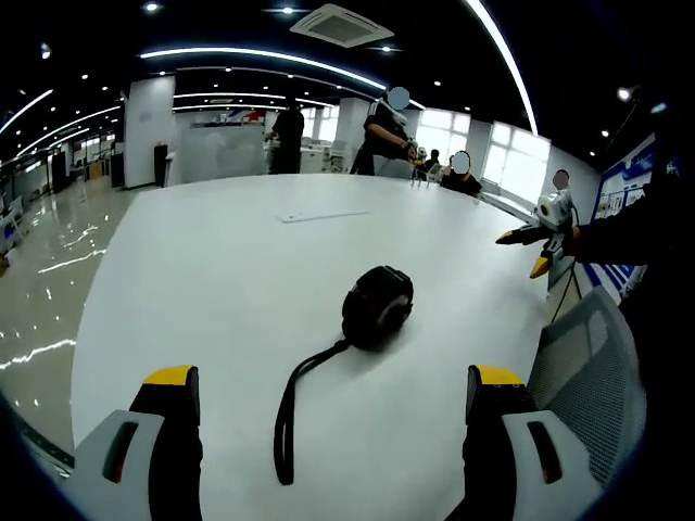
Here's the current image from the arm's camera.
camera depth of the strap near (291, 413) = 17 cm.
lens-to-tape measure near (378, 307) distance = 22 cm.
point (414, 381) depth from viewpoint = 22 cm.
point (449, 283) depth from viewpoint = 41 cm.
